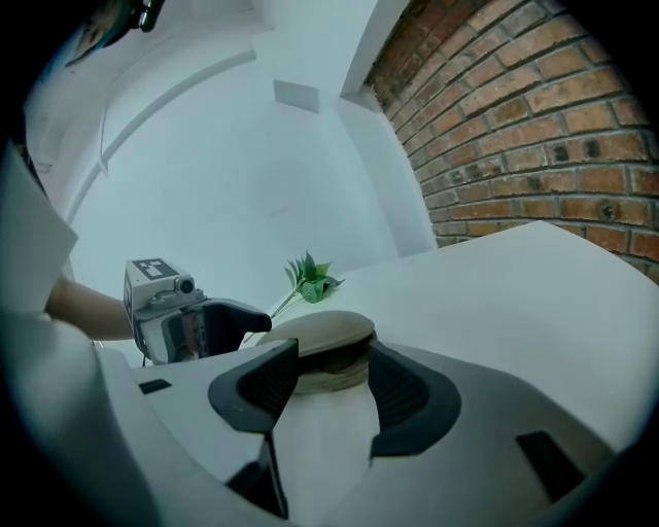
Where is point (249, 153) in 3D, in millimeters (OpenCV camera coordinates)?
(-373, -502, 576)

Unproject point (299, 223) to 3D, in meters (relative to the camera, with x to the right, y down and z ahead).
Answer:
(-0.142, -0.175, 0.665)

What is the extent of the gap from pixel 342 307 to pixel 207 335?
0.243 metres

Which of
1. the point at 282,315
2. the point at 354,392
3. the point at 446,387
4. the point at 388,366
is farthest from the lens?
the point at 282,315

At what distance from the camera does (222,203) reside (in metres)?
0.591

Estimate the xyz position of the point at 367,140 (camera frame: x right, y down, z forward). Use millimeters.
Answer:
(143, -493, 518)

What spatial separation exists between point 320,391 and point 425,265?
1.032 feet

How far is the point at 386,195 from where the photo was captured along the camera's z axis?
56.8cm

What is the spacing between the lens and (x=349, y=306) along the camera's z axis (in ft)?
1.005

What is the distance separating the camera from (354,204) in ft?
2.261

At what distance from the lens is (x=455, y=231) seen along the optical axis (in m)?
0.488

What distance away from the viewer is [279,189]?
62.8 centimetres

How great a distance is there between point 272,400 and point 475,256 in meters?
0.382

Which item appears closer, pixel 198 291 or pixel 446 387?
pixel 446 387

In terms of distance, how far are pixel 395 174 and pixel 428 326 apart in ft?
1.972

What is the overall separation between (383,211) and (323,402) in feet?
1.999

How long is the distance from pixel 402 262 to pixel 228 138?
0.915 meters

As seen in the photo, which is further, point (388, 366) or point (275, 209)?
point (275, 209)

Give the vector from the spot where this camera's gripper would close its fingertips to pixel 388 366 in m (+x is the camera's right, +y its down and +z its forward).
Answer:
(0.041, 0.008, -0.028)

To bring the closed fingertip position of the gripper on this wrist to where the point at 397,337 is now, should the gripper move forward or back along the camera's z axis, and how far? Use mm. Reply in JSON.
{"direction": "forward", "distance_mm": 77}

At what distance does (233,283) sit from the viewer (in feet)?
2.138

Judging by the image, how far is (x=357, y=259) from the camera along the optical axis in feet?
2.409

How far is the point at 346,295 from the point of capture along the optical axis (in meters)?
0.354

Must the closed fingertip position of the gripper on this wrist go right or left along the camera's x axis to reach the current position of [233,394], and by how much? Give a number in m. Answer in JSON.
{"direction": "left", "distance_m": 0.030}

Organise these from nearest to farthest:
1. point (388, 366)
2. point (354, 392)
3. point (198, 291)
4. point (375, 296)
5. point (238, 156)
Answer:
1. point (388, 366)
2. point (354, 392)
3. point (198, 291)
4. point (375, 296)
5. point (238, 156)

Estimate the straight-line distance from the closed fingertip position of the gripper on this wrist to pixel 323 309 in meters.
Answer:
0.238
